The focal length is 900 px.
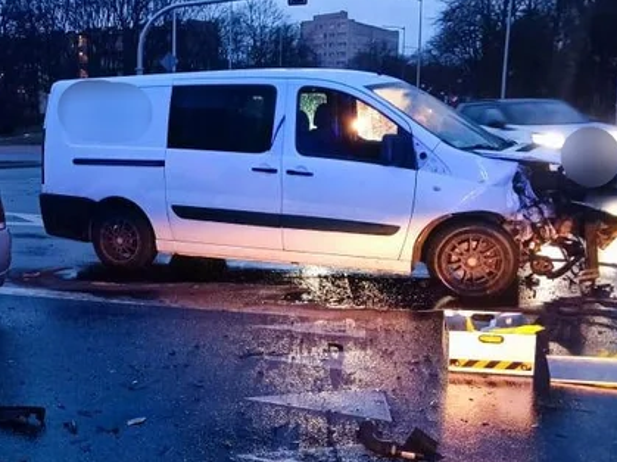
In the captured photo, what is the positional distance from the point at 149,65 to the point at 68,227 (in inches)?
1953

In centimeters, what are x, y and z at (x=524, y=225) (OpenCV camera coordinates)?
(172, -3, 827)

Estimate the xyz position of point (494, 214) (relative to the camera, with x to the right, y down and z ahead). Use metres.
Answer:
(1.47, -0.13, 8.18)

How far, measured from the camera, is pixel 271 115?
331 inches

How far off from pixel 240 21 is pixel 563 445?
78.3 m

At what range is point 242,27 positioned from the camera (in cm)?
8156

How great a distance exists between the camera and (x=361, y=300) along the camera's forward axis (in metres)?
8.37

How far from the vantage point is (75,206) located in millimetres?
9133

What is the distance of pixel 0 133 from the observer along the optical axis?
56.2 m

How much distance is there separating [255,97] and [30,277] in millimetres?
2890

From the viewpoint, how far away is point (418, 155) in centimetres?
815

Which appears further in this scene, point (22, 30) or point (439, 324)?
point (22, 30)

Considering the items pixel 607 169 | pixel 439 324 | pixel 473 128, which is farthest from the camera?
pixel 607 169

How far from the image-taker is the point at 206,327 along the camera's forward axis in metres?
7.10

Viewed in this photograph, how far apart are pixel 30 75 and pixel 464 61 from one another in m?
32.2

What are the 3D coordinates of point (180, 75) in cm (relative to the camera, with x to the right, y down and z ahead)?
(-126, -152, 886)

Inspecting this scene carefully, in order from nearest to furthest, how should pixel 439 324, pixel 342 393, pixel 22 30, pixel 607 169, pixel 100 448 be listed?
1. pixel 100 448
2. pixel 342 393
3. pixel 439 324
4. pixel 607 169
5. pixel 22 30

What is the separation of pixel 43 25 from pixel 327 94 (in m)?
54.9

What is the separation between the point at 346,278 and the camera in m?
9.47

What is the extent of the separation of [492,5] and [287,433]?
59553mm

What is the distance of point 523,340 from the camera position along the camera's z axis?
19.9 ft

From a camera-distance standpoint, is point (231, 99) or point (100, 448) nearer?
point (100, 448)
